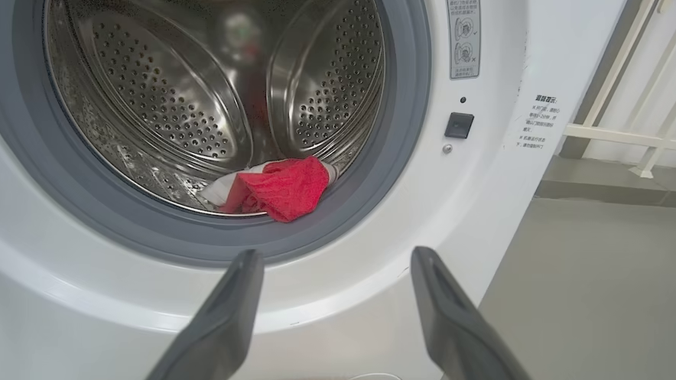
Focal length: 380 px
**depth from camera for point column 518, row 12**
27.2 cm

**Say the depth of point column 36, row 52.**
26.8 cm

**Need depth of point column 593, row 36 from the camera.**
28.5 cm

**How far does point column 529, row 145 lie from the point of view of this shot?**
32.7 cm

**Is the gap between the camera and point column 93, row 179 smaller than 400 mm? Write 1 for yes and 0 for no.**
1

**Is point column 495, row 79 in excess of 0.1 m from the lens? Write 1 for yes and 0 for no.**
1

